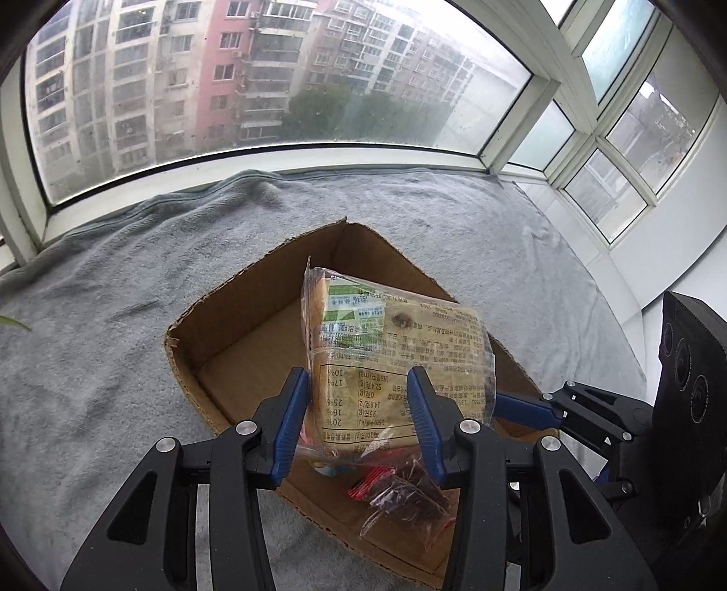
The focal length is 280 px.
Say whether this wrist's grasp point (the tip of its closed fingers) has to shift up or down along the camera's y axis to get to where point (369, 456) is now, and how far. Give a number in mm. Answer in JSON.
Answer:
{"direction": "down", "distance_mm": 34}

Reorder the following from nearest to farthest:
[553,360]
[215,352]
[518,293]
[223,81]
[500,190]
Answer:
[215,352]
[223,81]
[553,360]
[518,293]
[500,190]

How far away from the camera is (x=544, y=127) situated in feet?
2.05

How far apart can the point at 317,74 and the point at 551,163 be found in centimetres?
117.8

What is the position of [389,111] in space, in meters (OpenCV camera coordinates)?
(0.048, -0.296, 0.359)

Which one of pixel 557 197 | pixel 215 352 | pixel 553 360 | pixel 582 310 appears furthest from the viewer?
pixel 557 197

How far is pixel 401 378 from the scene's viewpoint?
127mm

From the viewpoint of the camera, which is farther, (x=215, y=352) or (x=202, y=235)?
(x=202, y=235)

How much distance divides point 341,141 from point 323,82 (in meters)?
0.11

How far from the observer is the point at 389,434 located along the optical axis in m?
0.11

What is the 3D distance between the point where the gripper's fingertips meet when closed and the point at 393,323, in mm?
31

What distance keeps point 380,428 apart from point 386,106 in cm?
42.3

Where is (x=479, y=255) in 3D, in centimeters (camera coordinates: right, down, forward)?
(17.3, -6.8, 36.9)

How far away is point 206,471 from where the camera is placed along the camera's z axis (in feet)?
0.20

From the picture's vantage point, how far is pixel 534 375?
0.923 ft

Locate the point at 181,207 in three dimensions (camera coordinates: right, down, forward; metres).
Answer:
(-0.183, -0.099, 0.236)

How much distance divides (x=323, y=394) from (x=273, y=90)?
1.050 ft

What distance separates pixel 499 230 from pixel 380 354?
1.397ft

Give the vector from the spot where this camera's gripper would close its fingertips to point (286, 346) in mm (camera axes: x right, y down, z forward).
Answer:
(-54, -2, 72)

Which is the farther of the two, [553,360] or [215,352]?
[553,360]

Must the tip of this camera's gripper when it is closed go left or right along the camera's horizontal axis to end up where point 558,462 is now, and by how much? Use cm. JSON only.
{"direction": "right", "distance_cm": 5.7}

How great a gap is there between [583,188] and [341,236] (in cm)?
134.4

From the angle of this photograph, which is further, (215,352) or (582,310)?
(582,310)

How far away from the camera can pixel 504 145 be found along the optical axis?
0.53 metres

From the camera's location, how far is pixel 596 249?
0.77 metres

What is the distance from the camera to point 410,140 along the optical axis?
0.44m

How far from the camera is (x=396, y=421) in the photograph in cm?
11.7
